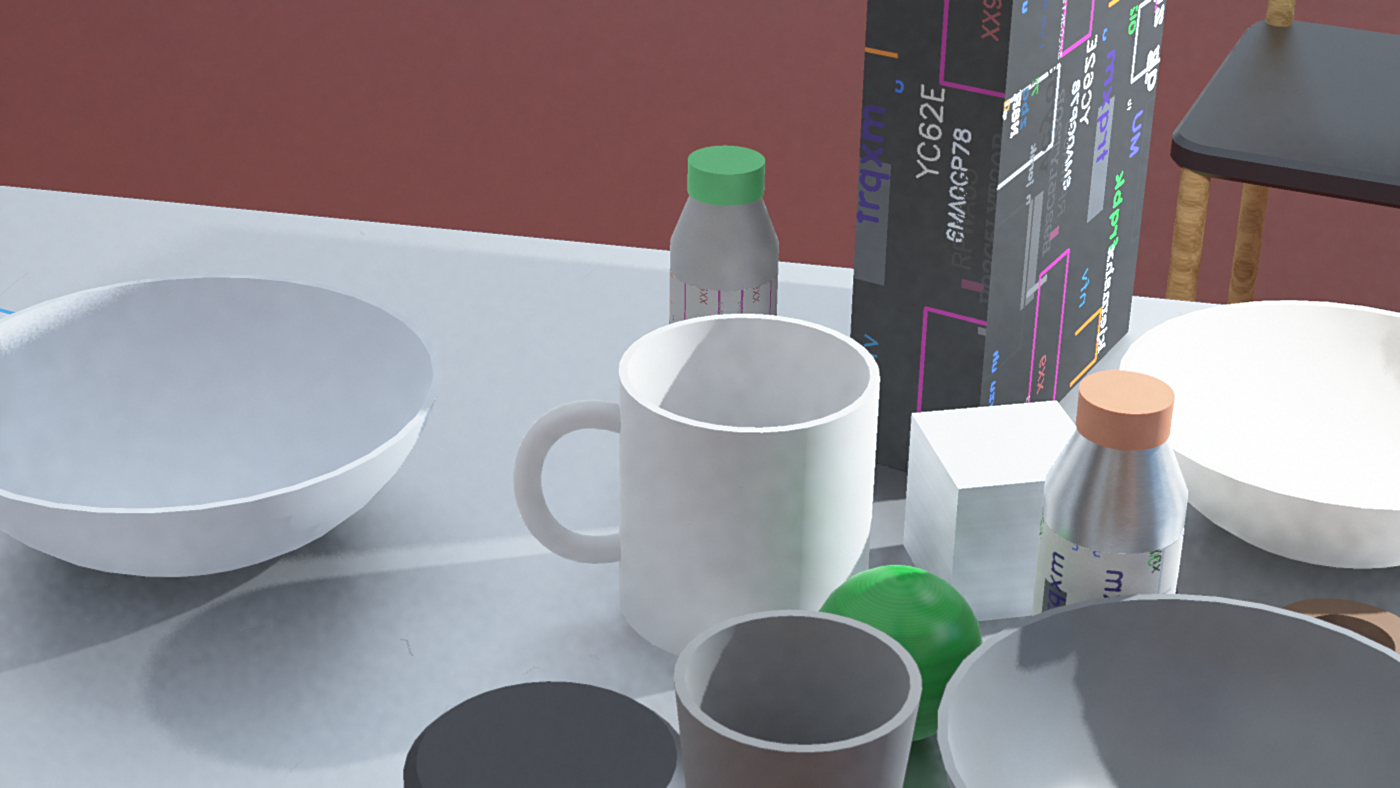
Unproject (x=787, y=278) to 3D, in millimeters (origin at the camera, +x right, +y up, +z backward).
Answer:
(41, 54, -1059)

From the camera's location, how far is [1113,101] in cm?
91.5

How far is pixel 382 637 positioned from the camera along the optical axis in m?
0.789

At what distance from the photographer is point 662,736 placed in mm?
682

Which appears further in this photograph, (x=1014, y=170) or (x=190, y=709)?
(x=1014, y=170)

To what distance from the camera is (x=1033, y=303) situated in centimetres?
89.2

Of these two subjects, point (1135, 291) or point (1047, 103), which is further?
point (1135, 291)

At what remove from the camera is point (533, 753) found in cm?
67.4

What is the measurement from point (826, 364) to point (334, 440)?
0.679 feet

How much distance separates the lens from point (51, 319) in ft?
2.931

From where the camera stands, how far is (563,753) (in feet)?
2.211

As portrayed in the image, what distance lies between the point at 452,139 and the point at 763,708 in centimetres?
276.6

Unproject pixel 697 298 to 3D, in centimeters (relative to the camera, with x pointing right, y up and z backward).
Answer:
(-0.1, 3.7, -89.0)

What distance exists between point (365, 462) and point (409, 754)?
14.0cm

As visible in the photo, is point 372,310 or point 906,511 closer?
point 906,511

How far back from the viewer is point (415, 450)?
0.908 metres

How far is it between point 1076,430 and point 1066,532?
3.3 centimetres
